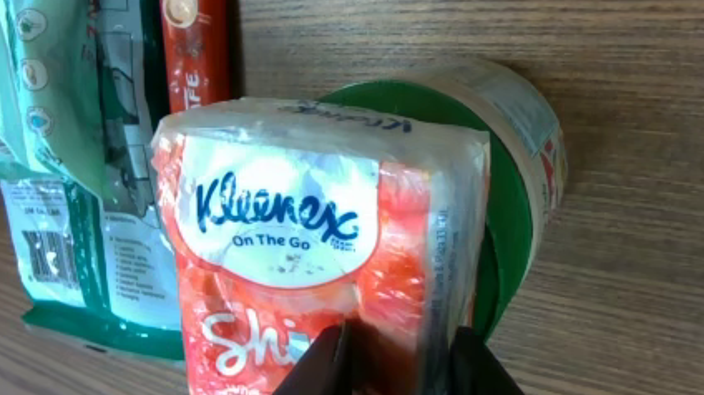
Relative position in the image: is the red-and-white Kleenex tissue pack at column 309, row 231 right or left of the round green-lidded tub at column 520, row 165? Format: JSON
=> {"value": "left"}
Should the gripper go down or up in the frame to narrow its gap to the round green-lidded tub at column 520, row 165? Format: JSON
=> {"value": "up"}
